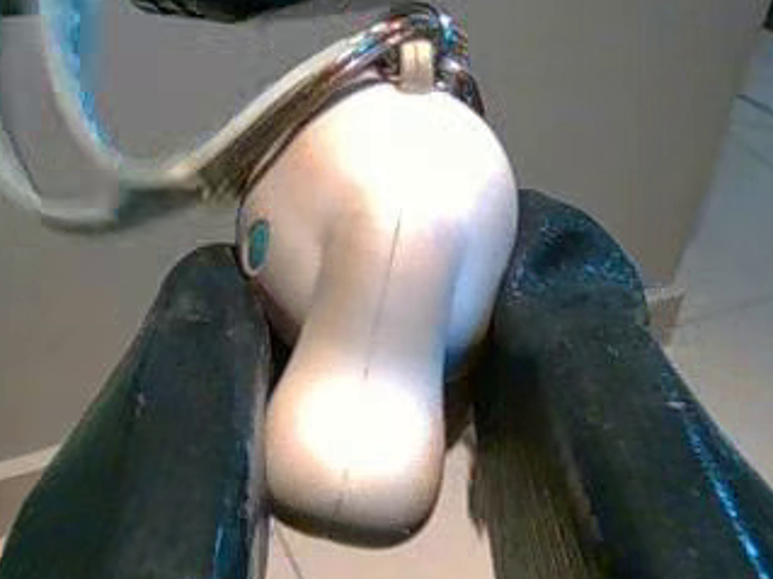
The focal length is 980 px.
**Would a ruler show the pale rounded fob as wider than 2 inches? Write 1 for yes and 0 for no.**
0

